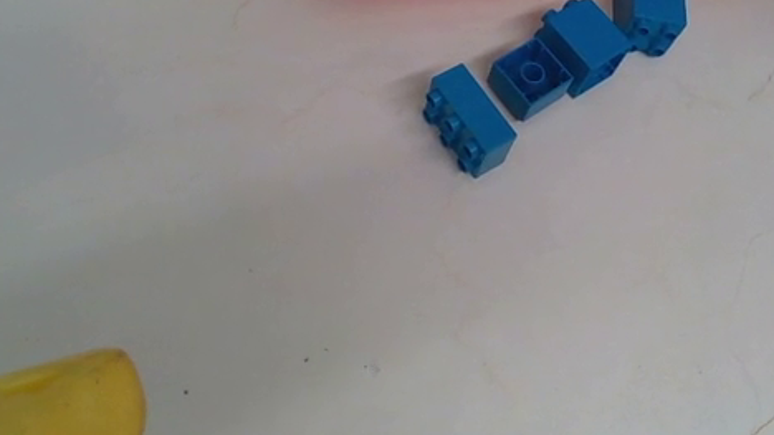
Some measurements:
The answer for where the blue lego at (477, 133) is vertically in the image relative to the blue brick at (579, 33) is down.
The direction the blue brick at (579, 33) must move sideways to be horizontally centred in the image is left.
